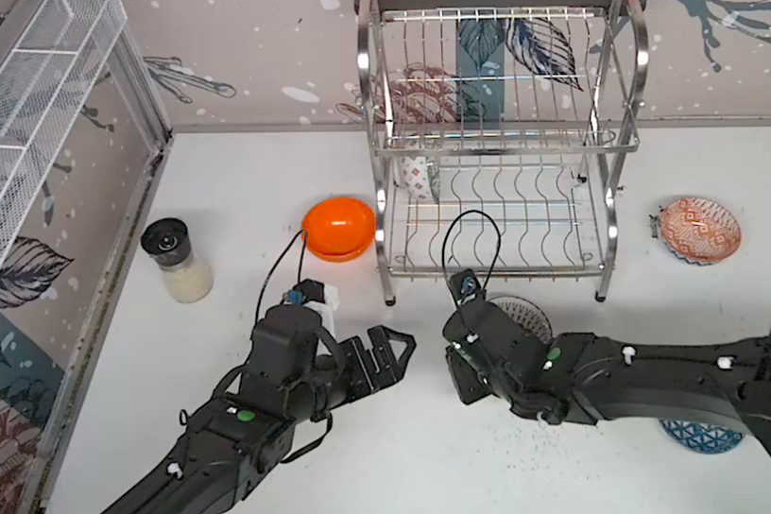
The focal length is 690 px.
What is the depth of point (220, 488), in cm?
56.6
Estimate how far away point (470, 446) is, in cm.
86.9
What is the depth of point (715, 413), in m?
0.534
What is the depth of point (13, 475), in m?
0.871
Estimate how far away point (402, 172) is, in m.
1.019
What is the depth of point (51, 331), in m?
0.977
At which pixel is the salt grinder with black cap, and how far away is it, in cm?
(168, 245), 94.2 cm
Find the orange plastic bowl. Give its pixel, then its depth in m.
(338, 229), 1.057 m
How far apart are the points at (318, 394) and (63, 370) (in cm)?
50.6
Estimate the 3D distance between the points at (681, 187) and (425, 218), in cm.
45.0
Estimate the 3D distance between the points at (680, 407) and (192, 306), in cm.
72.7
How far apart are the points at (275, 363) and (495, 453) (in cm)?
35.4
